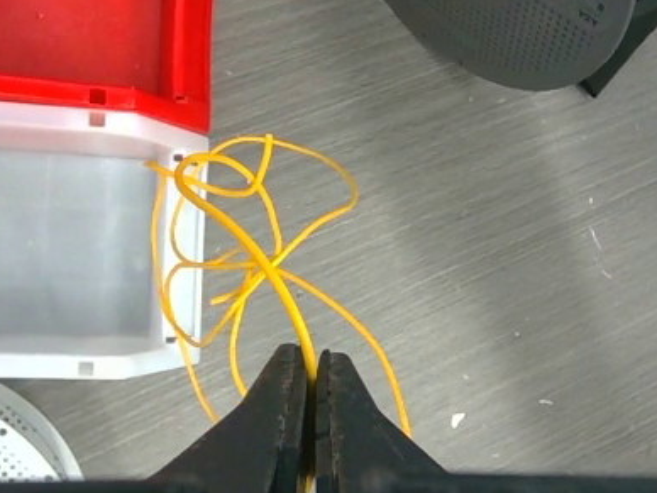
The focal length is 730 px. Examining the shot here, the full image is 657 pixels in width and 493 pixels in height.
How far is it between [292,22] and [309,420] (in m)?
0.36

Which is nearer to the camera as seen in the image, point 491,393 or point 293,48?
point 293,48

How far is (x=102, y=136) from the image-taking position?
0.34m

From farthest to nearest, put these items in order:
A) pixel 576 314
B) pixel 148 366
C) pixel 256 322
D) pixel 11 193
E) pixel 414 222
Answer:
1. pixel 576 314
2. pixel 414 222
3. pixel 256 322
4. pixel 11 193
5. pixel 148 366

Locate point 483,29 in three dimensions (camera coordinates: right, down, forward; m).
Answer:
(0.082, -0.114, 0.391)

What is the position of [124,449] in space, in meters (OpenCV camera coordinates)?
(-0.114, 0.114, 0.404)

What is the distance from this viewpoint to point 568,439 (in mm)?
486

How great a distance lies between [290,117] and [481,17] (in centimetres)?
12.1

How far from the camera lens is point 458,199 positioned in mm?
464

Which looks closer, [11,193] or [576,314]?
[11,193]

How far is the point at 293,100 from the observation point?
43.4 cm

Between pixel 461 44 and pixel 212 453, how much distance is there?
1.216ft

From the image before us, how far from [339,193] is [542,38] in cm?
14.5

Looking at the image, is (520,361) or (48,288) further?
(520,361)

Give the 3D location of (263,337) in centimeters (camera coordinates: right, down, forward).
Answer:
(-3.8, 5.4, 42.7)

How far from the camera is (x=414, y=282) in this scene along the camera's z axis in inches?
17.92

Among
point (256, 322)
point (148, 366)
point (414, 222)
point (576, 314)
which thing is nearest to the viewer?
point (148, 366)

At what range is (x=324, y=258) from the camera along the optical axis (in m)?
0.44

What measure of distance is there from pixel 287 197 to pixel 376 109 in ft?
0.26

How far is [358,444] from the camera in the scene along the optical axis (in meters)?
0.09

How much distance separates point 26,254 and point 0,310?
3.2cm

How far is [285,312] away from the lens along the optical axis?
431 millimetres

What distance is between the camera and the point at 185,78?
14.69 inches
